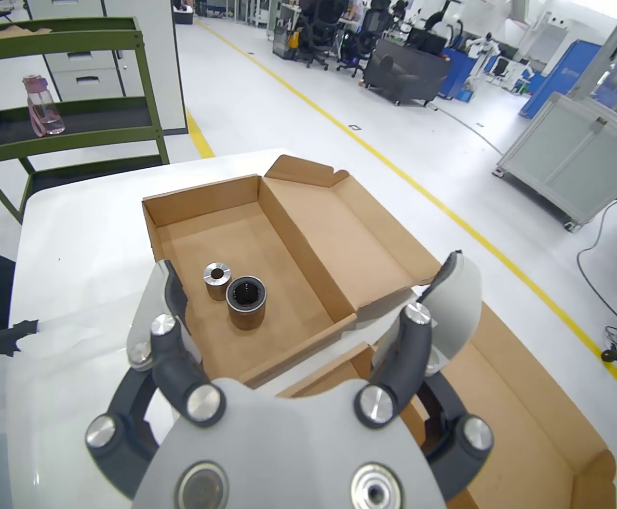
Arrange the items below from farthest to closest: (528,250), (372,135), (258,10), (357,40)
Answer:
(258,10) → (357,40) → (372,135) → (528,250)

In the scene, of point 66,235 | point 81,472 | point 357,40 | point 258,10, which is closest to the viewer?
point 81,472

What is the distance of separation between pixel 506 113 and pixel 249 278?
528.4 cm

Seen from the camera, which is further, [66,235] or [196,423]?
[66,235]

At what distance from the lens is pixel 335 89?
2890 mm

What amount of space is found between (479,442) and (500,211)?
7.413 feet

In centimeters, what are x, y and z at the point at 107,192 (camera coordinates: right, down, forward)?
(-39.5, -10.9, 45.8)

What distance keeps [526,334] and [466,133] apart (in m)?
2.525

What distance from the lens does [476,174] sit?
2033mm

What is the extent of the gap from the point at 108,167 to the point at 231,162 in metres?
1.088

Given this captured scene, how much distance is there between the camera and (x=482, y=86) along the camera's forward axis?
4591mm

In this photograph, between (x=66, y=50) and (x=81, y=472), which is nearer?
(x=81, y=472)

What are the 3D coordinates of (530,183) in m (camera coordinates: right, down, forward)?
(1.983, -0.537, 1.840)

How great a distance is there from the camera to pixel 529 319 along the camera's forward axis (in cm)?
112.9

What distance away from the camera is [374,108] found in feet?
8.729

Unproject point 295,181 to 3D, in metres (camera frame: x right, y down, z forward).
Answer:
(-0.013, -0.138, 0.496)

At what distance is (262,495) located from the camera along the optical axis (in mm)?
43

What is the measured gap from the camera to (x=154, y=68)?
53.91 inches

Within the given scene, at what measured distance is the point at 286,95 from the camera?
2.485m

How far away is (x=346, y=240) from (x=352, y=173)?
1414 mm

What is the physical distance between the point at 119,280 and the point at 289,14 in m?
4.438

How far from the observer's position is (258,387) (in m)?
0.287

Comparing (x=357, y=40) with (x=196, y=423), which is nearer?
(x=196, y=423)
